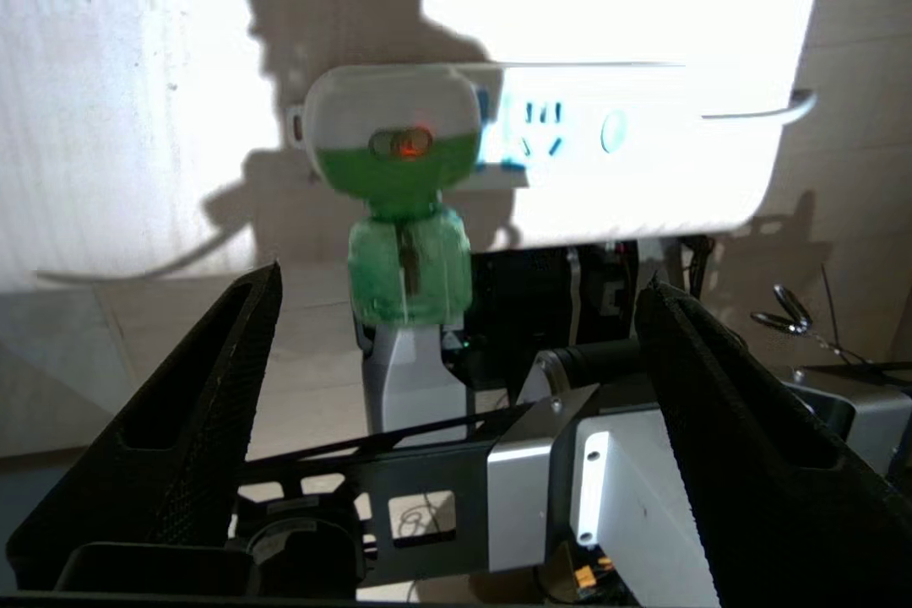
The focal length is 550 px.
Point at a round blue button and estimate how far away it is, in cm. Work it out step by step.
Position in the image: (612, 136)
Opposite edges: (613, 111), (613, 152)
Size in pixels = 152 - 111 = 41 px
Actual size ≈ 1.9 cm
Distance from the camera = focal length · actual size / size in pixels = 550 · 1.9 / 41 = 25.5 cm
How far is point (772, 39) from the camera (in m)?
0.261
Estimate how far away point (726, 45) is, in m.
0.260
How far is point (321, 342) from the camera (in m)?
1.124
